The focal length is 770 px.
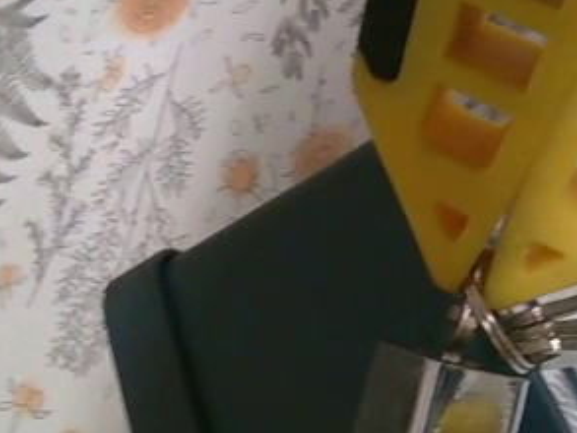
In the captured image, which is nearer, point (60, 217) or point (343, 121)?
point (343, 121)

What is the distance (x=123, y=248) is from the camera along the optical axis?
1.129 feet

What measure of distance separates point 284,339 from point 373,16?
7.1 cm

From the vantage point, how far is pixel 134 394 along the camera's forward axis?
153 millimetres

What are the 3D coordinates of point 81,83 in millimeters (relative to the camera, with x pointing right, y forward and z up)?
(-101, 393, 66)

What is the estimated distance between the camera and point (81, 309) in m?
0.345

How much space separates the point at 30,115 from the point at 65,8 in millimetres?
61

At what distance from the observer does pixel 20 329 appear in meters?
0.360

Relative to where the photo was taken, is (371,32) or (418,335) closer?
(371,32)

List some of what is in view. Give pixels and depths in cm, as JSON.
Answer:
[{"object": "dark-blue box", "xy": [260, 369], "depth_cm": 14.2}]

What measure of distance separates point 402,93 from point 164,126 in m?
0.273

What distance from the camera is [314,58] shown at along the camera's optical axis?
1.067 feet

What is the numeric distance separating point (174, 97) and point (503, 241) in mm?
278

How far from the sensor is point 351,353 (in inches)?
5.28

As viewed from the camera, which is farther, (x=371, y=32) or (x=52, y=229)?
(x=52, y=229)

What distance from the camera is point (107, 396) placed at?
323 millimetres

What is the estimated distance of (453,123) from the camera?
99mm

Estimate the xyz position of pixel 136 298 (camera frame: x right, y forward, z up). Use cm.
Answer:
(-3.1, 16.2, -1.7)
